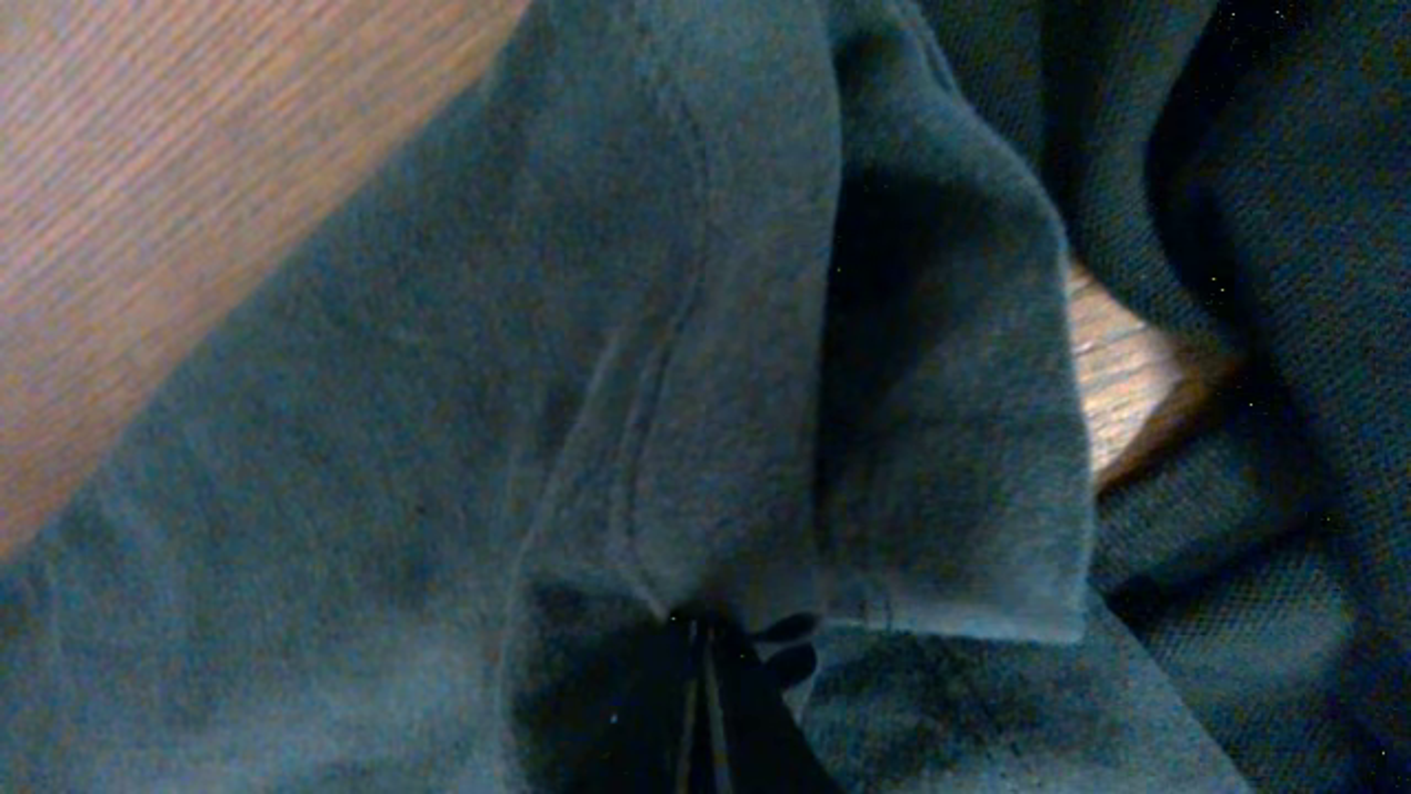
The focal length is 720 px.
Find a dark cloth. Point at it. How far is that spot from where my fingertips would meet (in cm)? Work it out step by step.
Where the fingertips would meet: pixel (697, 657), depth ≈ 9.5 cm
Dark cloth: pixel (644, 373), depth ≈ 10.6 cm
Forward = object depth - fingertip depth = 10.6 - 9.5 = 1.1 cm
Right of the fingertips ≈ -0.8 cm
Down from the fingertips ≈ -3.8 cm
Total distance = √(forward² + right² + down²) = √(1.1² + (-0.8)² + (-3.8)²) = 4.0 cm
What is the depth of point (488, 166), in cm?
11.3
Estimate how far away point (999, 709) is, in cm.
10.2
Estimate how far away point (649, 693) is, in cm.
7.0
